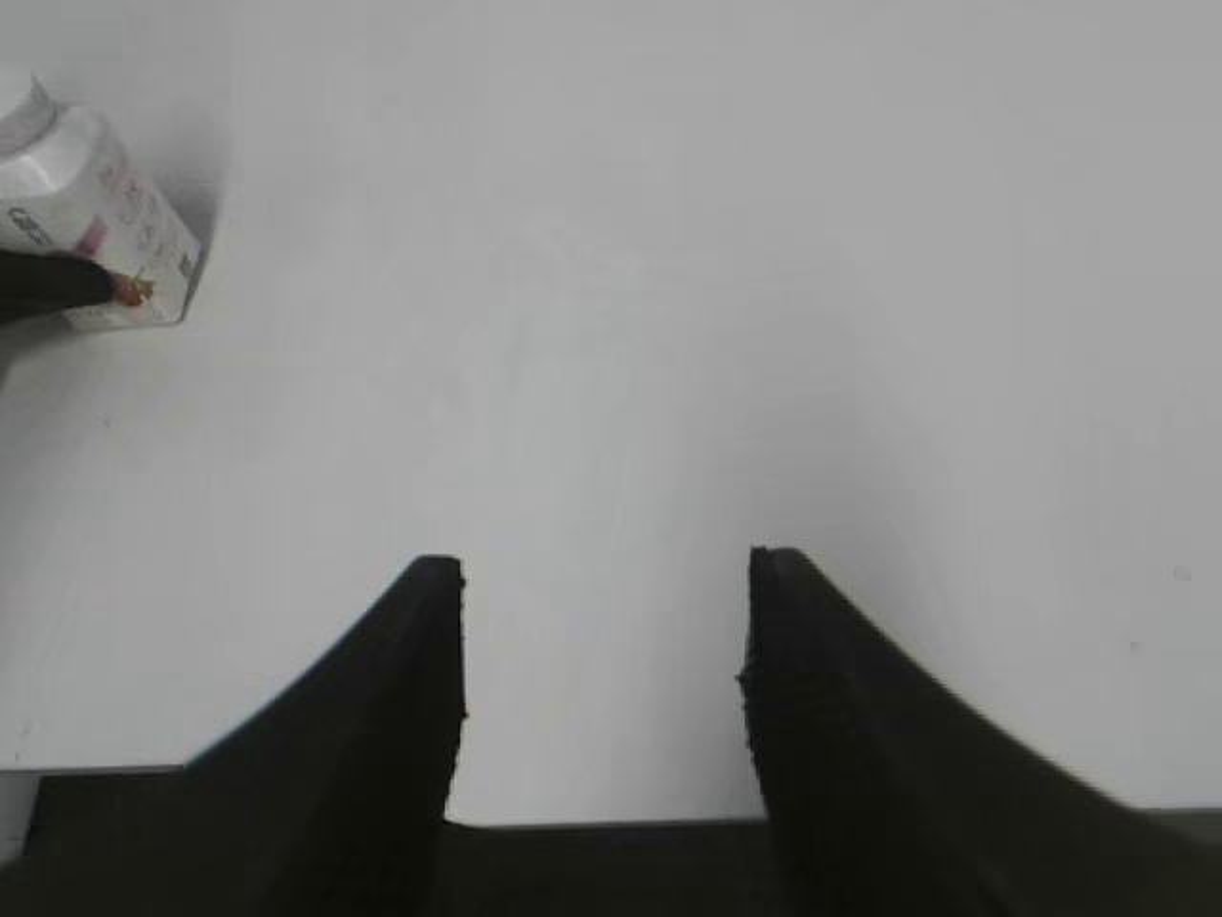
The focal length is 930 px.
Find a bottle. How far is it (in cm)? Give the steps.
Location: (73, 199)
Edge pixels: (12, 250), (128, 162)
Size in pixels = sqrt((128 - 12)^2 + (250 - 162)^2) = 146 px
Physical size ≈ 6.2 cm
Distance = focal length * physical size / size in pixels = 930 * 6.2 / 146 = 39.5 cm
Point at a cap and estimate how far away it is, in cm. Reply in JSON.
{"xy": [27, 109], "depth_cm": 38.1}
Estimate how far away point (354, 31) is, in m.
0.571
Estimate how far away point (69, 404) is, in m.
0.453
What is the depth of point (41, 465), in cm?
43.7
